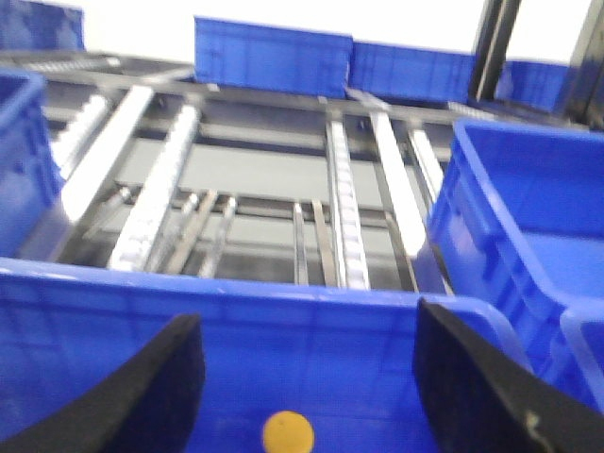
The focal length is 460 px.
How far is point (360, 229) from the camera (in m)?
0.669
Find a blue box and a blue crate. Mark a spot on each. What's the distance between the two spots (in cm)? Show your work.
Blue box: at (30, 179), depth ≈ 56.7 cm
Blue crate: at (246, 56), depth ≈ 127.1 cm
Difference across the image ≈ 43.2 cm
Depth difference = 127.1 − 56.7 = 70.4 cm
Distance = √(difference across the image² + depth difference²) = √(43.2² + 70.4²) = 82.6 cm
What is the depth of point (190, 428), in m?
0.105
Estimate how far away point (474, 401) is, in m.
0.082
